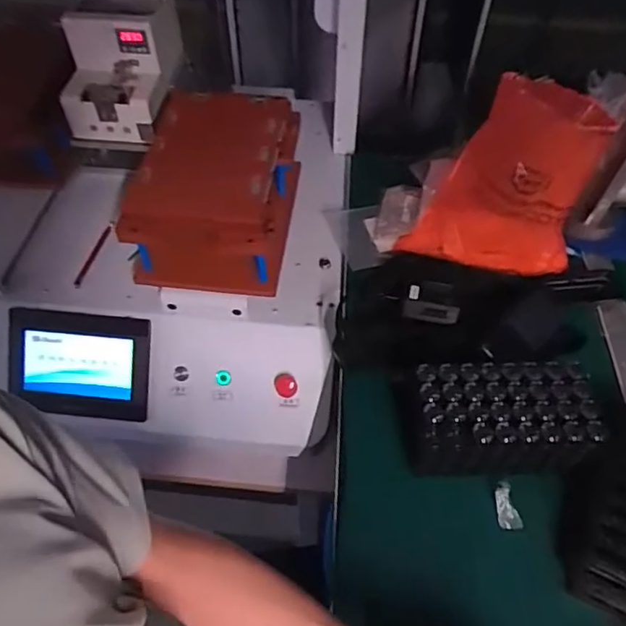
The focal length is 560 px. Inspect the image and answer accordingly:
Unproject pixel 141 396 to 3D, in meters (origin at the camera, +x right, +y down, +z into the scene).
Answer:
(-0.234, 0.114, 0.769)

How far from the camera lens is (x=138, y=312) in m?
0.755

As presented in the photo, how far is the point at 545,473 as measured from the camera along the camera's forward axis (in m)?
0.603

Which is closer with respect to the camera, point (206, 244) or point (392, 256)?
point (206, 244)

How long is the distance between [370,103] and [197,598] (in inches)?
54.65

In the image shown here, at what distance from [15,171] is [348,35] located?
1.711ft

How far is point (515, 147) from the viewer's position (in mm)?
693

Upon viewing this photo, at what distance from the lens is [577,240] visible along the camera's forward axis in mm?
801

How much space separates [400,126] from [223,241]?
1.013 m

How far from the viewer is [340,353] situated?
27.88 inches

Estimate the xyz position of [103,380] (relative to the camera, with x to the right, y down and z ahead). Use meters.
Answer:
(-0.285, 0.092, 0.764)

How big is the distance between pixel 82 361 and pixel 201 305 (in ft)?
0.589

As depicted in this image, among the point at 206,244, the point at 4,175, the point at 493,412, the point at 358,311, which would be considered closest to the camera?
the point at 493,412

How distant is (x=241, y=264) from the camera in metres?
0.693

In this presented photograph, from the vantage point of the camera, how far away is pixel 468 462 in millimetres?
593

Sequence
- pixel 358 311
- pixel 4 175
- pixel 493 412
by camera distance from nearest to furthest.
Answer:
pixel 493 412
pixel 358 311
pixel 4 175

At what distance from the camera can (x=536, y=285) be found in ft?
2.466

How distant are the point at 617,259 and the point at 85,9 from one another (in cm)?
82.6

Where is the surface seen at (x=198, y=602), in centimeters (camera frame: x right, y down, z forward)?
(-8.8, 22.2, 43.2)

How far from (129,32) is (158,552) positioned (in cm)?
65.4

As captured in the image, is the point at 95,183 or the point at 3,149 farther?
the point at 95,183

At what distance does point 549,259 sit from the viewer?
748 mm
